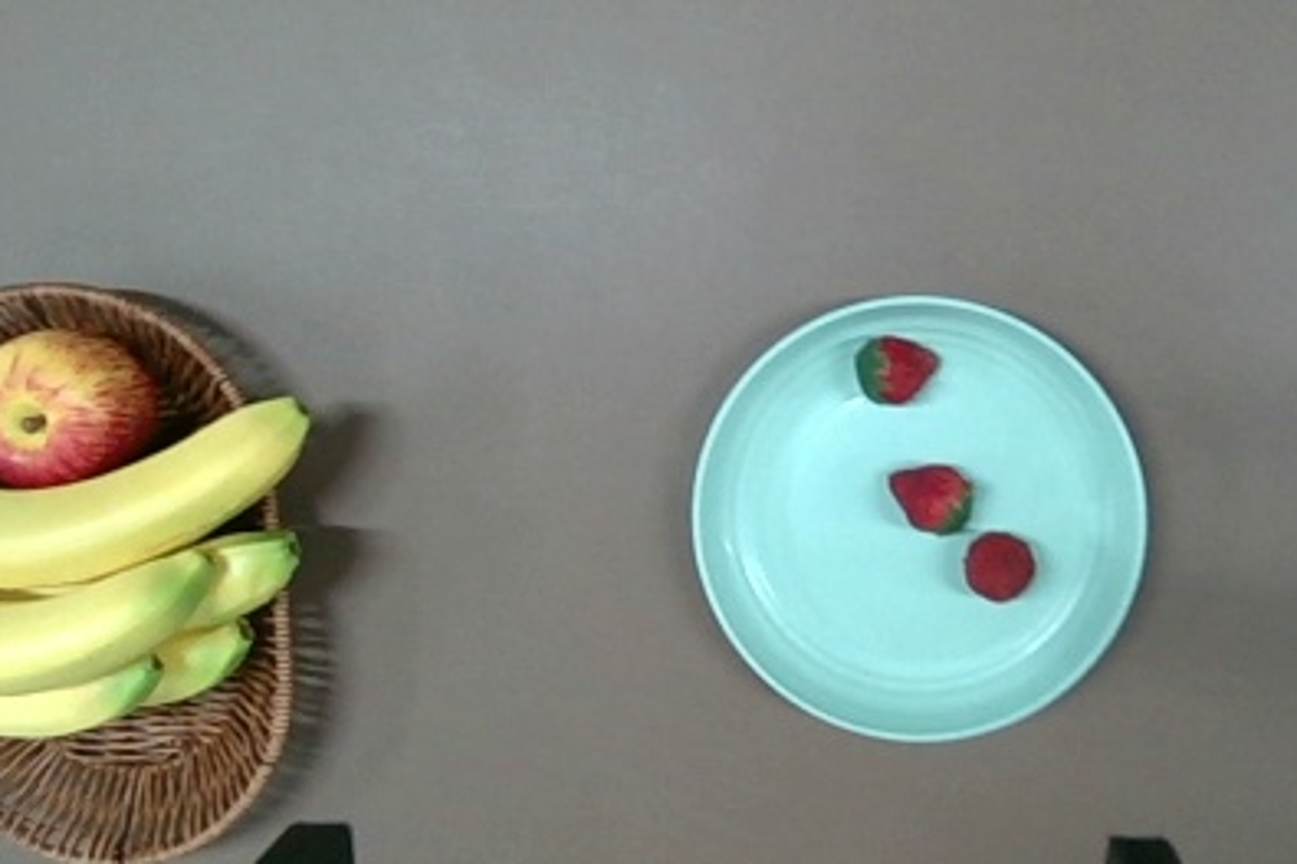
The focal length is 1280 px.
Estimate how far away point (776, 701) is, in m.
0.604
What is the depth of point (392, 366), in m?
0.602
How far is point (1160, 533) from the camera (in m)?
0.577
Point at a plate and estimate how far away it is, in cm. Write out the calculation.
Position in the image: (796, 586)
Endpoints: (691, 519), (1147, 519)
Size in pixels = 1147 - 691 = 456 px
Real size ≈ 20.1 cm
Distance from the camera = focal length · real size / size in pixels = 1280 · 20.1 / 456 = 56.4 cm
